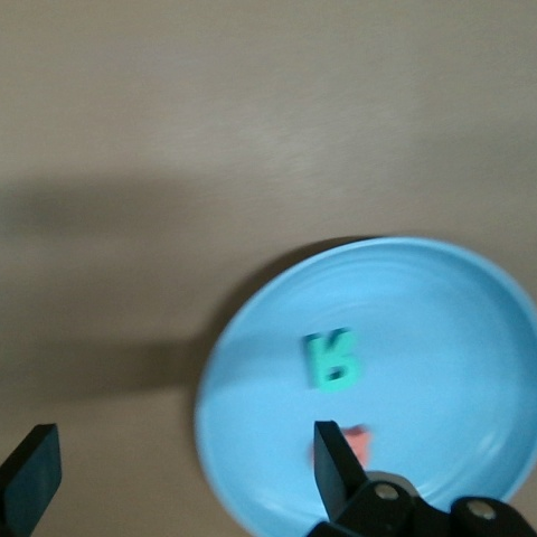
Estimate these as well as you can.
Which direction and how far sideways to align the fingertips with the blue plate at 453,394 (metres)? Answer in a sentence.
The left/right gap between the gripper fingers and the blue plate at 453,394 measures 0.154 metres to the right.

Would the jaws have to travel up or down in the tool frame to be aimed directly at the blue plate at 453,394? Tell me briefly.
The gripper should go down.

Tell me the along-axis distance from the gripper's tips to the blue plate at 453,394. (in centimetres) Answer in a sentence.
Only counting the approach direction, the blue plate at 453,394 is forward of the fingertip plane by 9.0 centimetres.

